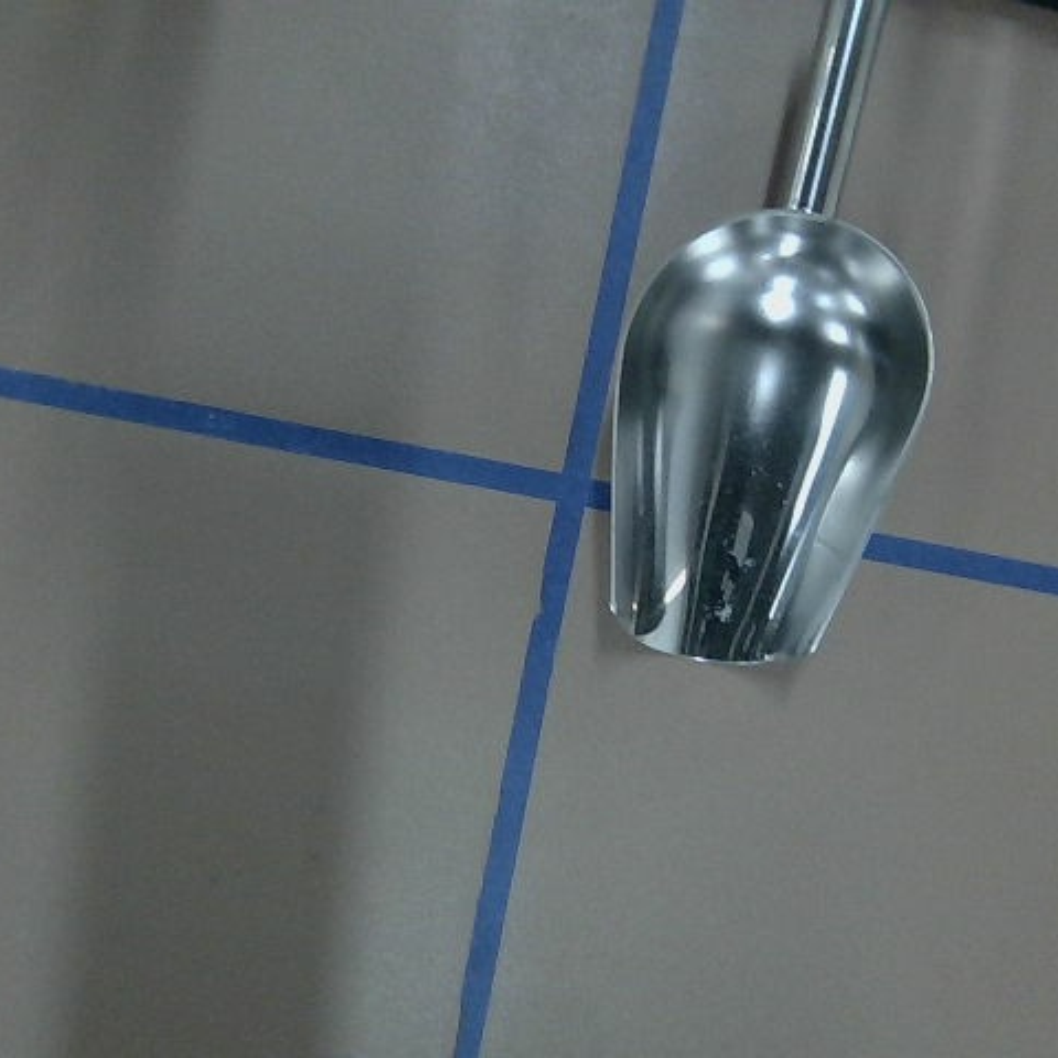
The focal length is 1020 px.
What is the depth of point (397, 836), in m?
0.345
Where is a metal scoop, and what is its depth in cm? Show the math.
Location: (779, 347)
Opposite edges: (657, 277), (925, 390)
Apparent size = sqrt((925 - 657)^2 + (390 - 277)^2) = 291 px
True size: about 9.1 cm
Depth = focal length * true size / apparent size = 1020 * 9.1 / 291 = 31.9 cm
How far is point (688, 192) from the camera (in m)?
0.352
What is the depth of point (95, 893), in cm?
33.7
